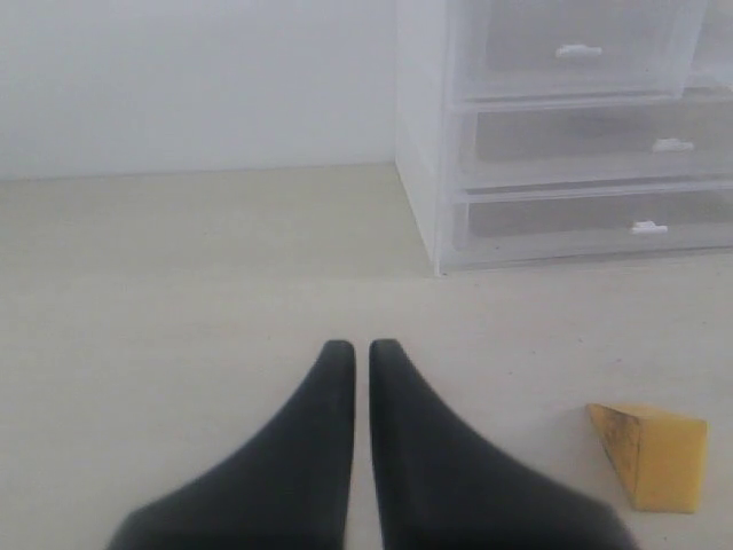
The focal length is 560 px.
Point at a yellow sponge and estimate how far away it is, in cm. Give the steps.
Location: (653, 453)
Opposite edges: (607, 456), (706, 462)
Span in the image = √((706 − 607)² + (462 − 456)²) = 99 px
True span ≈ 5.1 cm
Depth = focal length × true span / span in the image = 560 × 5.1 / 99 = 28.8 cm
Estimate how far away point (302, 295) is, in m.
0.471
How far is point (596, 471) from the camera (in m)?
0.321
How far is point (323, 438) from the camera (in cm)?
7.6
